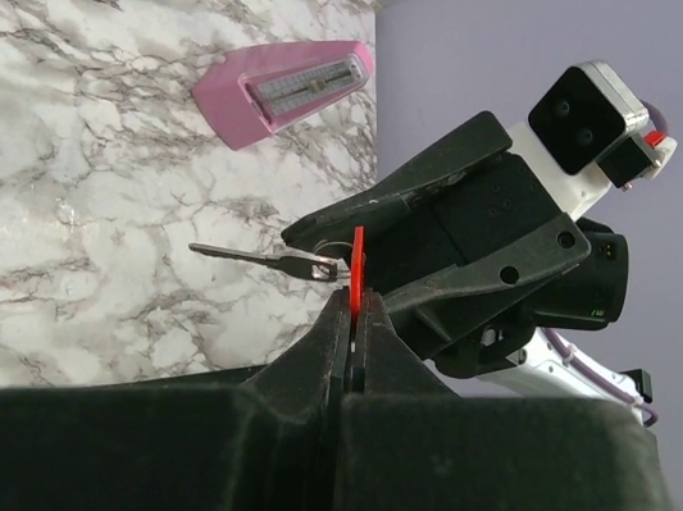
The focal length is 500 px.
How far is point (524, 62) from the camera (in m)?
0.93
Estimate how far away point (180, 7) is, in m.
0.58
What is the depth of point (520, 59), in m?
0.93
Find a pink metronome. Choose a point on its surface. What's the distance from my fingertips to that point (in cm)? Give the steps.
Where the fingertips would meet: pixel (358, 303), depth ≈ 14.9 cm
Pink metronome: pixel (267, 87), depth ≈ 57.4 cm
Forward = object depth - fingertip depth = 57.4 - 14.9 = 42.5 cm
Right of the fingertips ≈ -12.3 cm
Down from the fingertips ≈ -19.4 cm
Distance = sqrt(forward^2 + right^2 + down^2) = sqrt(42.5^2 + (-12.3)^2 + (-19.4)^2) = 48.3 cm
